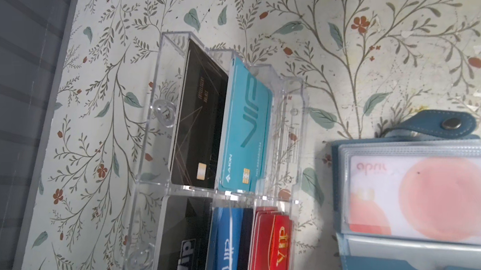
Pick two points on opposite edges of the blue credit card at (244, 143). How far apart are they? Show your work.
Physical size ≈ 8.5 cm
Edges: (239, 189), (253, 75)
Apparent size = √((253 − 239)² + (189 − 75)²) = 115 px
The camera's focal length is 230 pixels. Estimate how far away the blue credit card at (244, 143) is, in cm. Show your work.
Distance = focal length × physical size ÷ apparent size = 230 × 8.5 ÷ 115 = 17.0 cm
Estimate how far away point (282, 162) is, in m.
0.221
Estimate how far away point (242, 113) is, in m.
0.174
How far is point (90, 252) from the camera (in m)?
0.275
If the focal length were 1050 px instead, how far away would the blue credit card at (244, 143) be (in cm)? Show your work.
Distance = focal length × physical size ÷ apparent size = 1050 × 8.5 ÷ 115 = 77.6 cm
